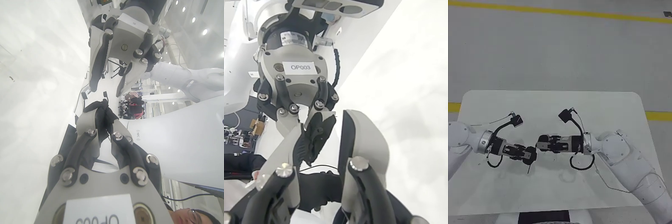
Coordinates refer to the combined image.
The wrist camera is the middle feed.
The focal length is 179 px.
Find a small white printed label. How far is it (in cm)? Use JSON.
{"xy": [302, 66], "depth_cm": 18.9}
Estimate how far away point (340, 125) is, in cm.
52.9
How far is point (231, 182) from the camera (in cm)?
86.1
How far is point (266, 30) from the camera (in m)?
0.207
